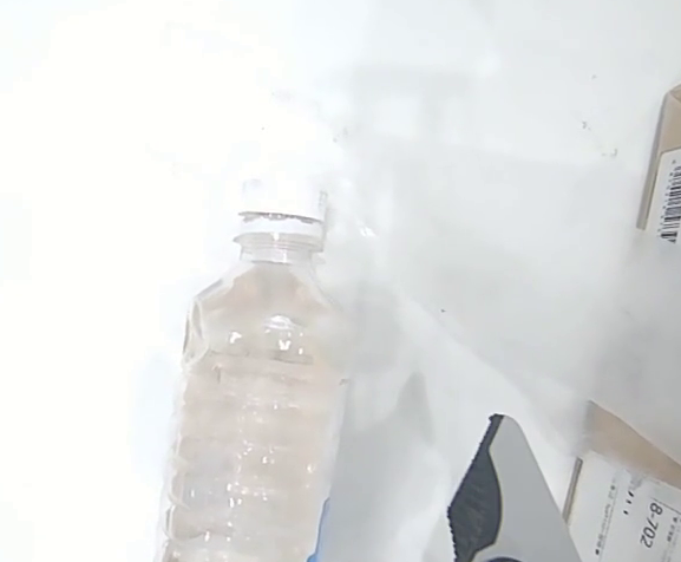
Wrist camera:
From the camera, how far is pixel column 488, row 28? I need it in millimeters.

It's roughly 249 mm from the lens.

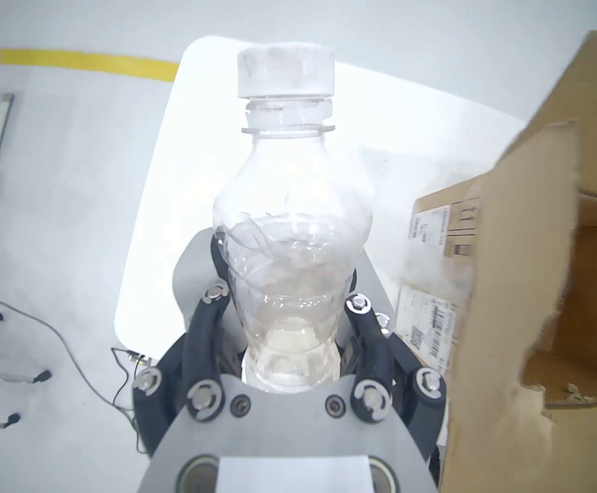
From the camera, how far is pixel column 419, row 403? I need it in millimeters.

It's roughly 63 mm from the lens.

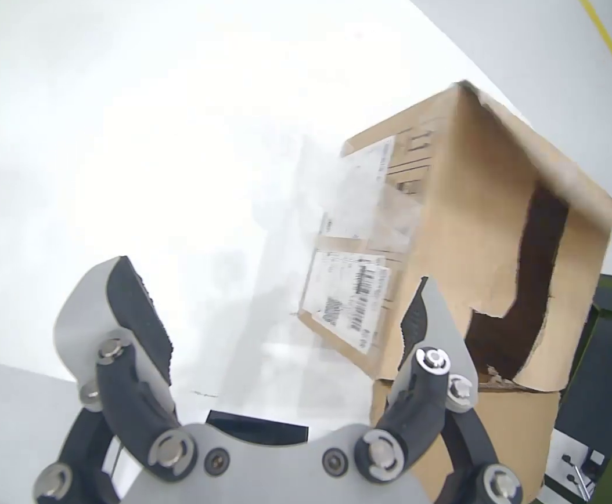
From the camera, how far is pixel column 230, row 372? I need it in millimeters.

It's roughly 329 mm from the lens.

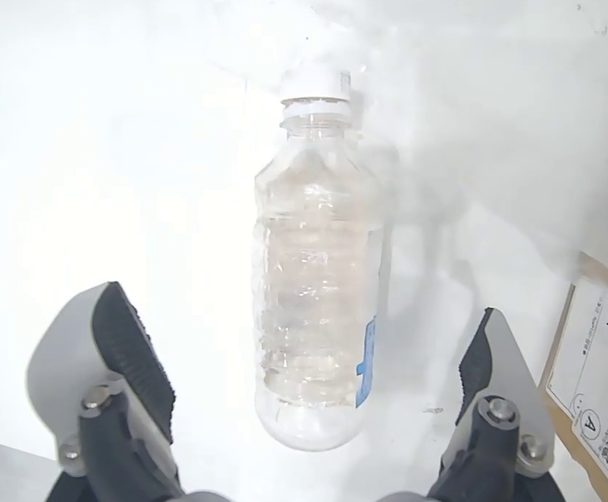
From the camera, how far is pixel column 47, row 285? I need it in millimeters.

It's roughly 242 mm from the lens.

